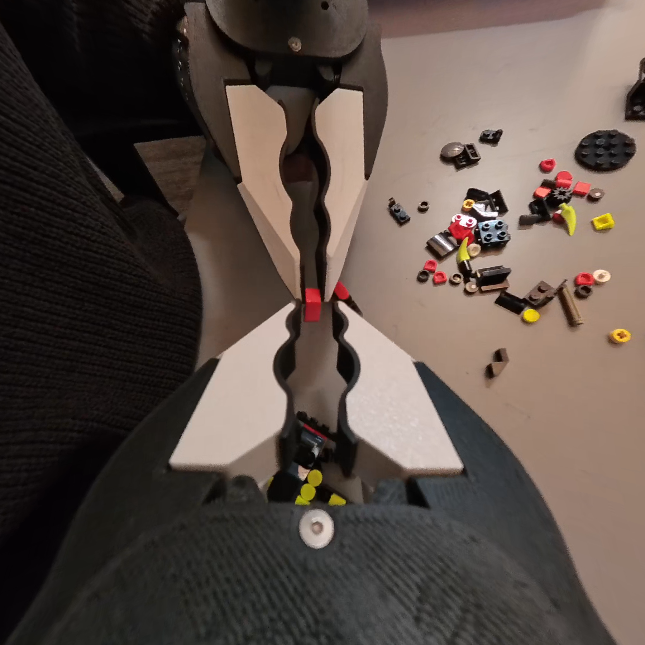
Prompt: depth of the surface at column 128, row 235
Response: 8.7 inches

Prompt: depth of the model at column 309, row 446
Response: 6.3 inches

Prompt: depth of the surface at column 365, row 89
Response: 5.7 inches

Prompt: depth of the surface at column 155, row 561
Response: 1.7 inches

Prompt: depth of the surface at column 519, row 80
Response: 9.4 inches

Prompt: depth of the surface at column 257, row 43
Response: 5.0 inches

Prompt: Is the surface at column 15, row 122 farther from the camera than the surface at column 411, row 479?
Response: yes

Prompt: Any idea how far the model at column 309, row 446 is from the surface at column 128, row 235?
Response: 8.1 inches

